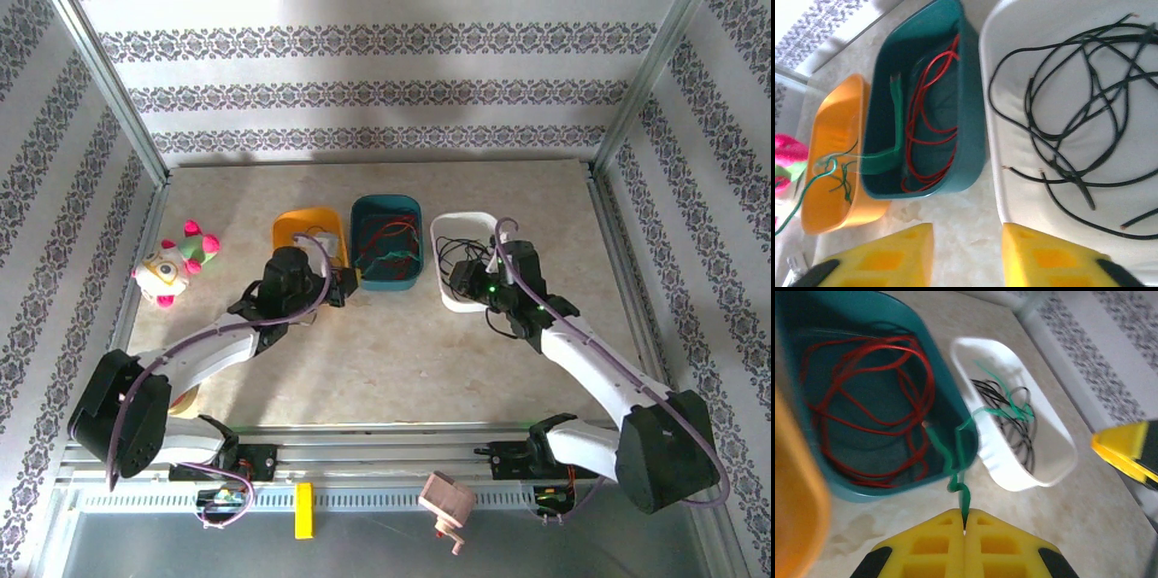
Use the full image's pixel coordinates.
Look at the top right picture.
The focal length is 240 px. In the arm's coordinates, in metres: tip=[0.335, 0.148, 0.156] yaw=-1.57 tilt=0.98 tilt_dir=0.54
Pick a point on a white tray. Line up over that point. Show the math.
White tray: pixel (992, 149)
Going straight down, the gripper lands at: (1067, 231)
Error right in the image ≈ -0.031 m
Error up in the image ≈ 0.063 m
Image right, in the arm's axes = (cos(yaw), sin(yaw)) = (cos(-1.57), sin(-1.57)) = (0.001, -1.000)
Image up, in the arm's axes = (-sin(yaw), cos(yaw)) = (1.000, 0.001)
Move = error right × image right + error up × image up = -0.031 × (0.001, -1.000) + 0.063 × (1.000, 0.001) = (0.063, 0.031) m
Goal = tip + move = (0.335, 0.148) + (0.063, 0.031) = (0.398, 0.179) m
Distance to move = √(0.063² + 0.031²) = 0.070 m
Lined up before moving (within 0.02 m)? 0.070 ≥ 0.02, so no
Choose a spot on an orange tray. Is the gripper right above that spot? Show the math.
Orange tray: pixel (834, 119)
Going straight down, the gripper lands at: (1067, 231)
Error right in the image ≈ -0.384 m
Error up in the image ≈ 0.198 m
Image right, in the arm's axes = (cos(yaw), sin(yaw)) = (cos(-1.57), sin(-1.57)) = (0.001, -1.000)
Image up, in the arm's axes = (-sin(yaw), cos(yaw)) = (1.000, 0.001)
Move = error right × image right + error up × image up = -0.384 × (0.001, -1.000) + 0.198 × (1.000, 0.001) = (0.198, 0.384) m
Goal = tip + move = (0.335, 0.148) + (0.198, 0.384) = (0.533, 0.532) m
Distance to move = √(0.198² + 0.384²) = 0.432 m
Lined up (within 0.02 m)? 0.432 ≥ 0.02, so no
